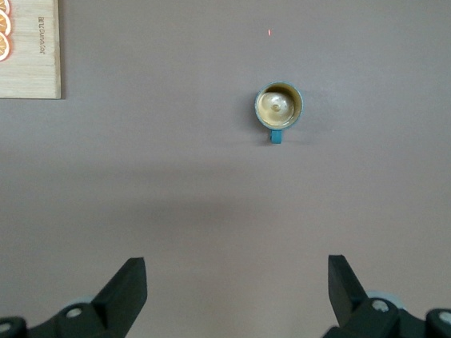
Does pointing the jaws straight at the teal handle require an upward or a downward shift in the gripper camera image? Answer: up
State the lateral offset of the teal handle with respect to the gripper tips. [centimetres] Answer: right 5.0 centimeters
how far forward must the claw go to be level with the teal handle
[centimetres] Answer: approx. 43.7 centimeters
